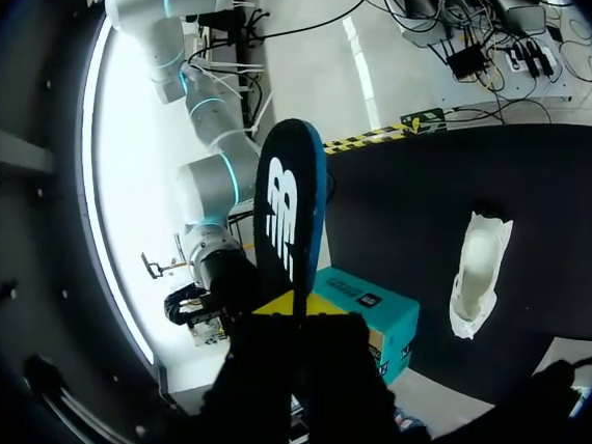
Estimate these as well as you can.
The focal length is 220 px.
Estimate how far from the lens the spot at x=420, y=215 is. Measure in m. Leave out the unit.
0.45
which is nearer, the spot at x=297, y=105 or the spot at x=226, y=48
spot at x=297, y=105
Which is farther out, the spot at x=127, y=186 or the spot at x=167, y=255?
spot at x=167, y=255
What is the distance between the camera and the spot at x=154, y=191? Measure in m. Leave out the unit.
2.43
